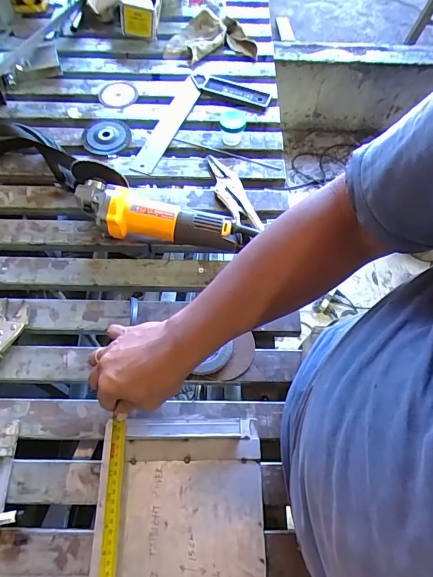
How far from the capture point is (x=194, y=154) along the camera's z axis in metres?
0.750

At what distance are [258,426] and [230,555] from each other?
0.149 meters

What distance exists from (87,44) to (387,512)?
104.3 cm

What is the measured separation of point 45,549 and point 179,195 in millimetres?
553

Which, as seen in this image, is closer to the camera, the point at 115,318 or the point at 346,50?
the point at 115,318

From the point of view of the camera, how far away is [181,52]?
87.4 centimetres

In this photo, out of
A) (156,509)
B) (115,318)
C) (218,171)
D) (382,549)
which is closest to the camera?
(382,549)

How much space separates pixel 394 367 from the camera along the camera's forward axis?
283mm

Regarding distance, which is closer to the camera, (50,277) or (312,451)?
(312,451)

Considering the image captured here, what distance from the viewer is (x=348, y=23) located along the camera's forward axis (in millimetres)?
1863

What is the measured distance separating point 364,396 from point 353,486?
2.47 inches

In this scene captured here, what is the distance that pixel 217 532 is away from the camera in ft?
1.501

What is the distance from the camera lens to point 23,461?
0.488m

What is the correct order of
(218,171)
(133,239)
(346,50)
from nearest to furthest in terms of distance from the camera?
(133,239)
(218,171)
(346,50)

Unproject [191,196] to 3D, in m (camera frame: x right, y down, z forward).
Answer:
(-0.046, -0.168, 0.700)

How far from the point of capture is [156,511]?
46.6cm

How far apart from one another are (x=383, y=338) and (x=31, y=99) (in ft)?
2.717

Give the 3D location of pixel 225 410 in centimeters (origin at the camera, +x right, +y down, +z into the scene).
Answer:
(1.2, 16.7, 52.6)

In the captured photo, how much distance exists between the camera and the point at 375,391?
0.282m

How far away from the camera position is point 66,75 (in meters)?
0.829

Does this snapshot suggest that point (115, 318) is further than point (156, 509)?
Yes

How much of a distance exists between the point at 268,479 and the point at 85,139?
2.195 feet

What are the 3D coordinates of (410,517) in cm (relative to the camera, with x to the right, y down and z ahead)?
(11.8, 13.9, 23.3)
